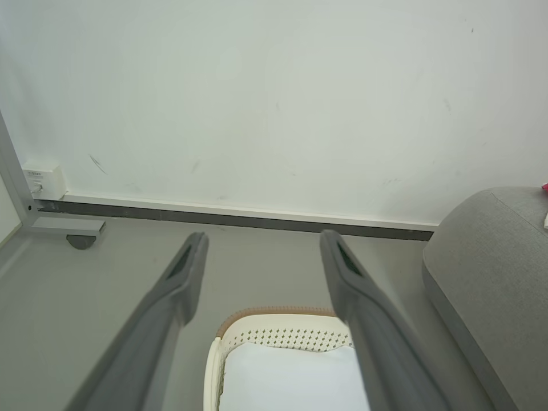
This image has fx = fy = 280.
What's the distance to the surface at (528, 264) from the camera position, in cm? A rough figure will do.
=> Approximately 47 centimetres
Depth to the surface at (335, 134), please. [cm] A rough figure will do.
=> Approximately 76 centimetres
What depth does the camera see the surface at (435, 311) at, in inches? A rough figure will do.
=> Approximately 28 inches
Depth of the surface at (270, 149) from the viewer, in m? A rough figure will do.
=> Approximately 0.77 metres
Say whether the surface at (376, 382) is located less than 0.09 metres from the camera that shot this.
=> Yes
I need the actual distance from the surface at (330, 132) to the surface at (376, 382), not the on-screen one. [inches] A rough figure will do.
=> Approximately 29 inches
